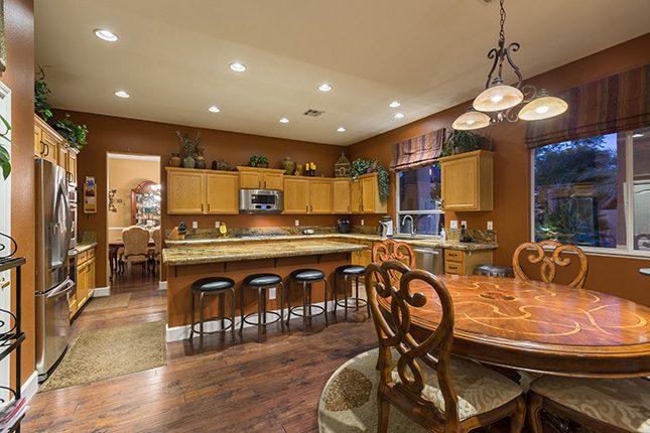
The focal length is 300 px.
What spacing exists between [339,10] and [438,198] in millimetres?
3448

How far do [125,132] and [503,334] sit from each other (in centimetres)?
600

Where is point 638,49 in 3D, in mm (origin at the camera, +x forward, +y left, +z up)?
(2840, -2986, 1589)

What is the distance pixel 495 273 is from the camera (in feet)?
11.8

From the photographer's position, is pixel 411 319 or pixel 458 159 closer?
pixel 411 319

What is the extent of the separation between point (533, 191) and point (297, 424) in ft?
12.1

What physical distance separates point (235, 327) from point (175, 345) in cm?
63

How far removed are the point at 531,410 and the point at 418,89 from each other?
365 cm

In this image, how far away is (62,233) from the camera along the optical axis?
2.65 metres

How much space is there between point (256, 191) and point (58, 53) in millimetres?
3308

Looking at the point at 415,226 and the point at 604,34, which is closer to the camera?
the point at 604,34

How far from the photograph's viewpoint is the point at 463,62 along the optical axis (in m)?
3.29

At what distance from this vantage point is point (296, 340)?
10.2 ft

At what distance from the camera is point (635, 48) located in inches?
112

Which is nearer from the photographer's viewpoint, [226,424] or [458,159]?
[226,424]

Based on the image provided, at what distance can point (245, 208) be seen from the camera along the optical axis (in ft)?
18.9

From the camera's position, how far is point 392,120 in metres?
5.35

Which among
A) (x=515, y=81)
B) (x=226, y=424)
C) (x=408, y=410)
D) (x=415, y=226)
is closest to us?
(x=408, y=410)

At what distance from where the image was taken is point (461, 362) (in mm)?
1612

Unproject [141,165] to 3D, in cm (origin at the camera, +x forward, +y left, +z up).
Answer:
(852, 524, 145)

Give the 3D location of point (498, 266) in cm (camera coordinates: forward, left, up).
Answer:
(377, -219, -63)

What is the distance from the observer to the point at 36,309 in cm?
232

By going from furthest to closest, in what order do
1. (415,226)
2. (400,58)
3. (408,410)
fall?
(415,226) > (400,58) > (408,410)
